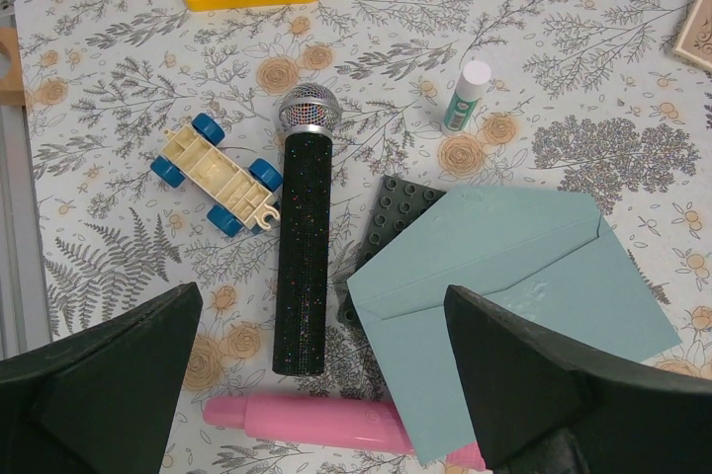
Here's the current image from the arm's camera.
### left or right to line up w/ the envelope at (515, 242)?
Right

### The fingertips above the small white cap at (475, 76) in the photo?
No

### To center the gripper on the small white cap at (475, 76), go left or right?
Right

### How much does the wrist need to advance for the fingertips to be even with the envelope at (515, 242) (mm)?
127 millimeters

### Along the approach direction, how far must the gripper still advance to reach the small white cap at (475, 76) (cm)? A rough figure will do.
19 centimeters

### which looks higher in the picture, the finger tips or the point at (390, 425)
The finger tips

